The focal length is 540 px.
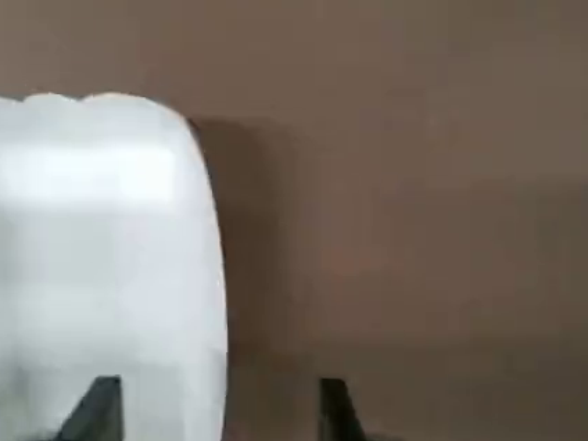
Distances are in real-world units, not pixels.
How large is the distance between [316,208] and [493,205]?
6.9cm

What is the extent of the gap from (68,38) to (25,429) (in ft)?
0.467

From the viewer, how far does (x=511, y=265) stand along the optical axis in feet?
0.722

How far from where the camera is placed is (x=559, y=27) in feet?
0.685

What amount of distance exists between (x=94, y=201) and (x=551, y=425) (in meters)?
0.203

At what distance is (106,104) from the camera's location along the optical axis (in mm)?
149

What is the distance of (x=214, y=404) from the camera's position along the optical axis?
16.5 cm

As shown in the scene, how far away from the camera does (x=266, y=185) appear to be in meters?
0.212

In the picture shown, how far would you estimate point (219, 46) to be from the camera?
0.669 ft

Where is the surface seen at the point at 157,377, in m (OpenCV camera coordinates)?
(-0.042, 0.048, 0.161)

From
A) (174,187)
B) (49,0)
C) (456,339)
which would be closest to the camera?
(174,187)

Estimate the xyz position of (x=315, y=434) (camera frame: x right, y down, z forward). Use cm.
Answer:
(0.9, 9.0, 22.6)

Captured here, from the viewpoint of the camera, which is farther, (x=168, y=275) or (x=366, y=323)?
(x=366, y=323)

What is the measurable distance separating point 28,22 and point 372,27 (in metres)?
0.132

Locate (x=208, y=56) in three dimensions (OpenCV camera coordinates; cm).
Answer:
(-3.3, -6.3, 20.4)

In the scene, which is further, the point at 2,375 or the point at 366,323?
the point at 366,323

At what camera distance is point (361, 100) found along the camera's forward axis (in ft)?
0.686

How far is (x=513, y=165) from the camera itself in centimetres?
21.5

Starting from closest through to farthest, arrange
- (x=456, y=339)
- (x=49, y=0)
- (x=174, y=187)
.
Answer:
(x=174, y=187)
(x=49, y=0)
(x=456, y=339)

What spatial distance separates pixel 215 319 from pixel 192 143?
0.172 ft

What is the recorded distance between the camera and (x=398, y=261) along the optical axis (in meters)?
0.218

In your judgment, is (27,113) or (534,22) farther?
(534,22)

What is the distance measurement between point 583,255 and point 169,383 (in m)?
0.167
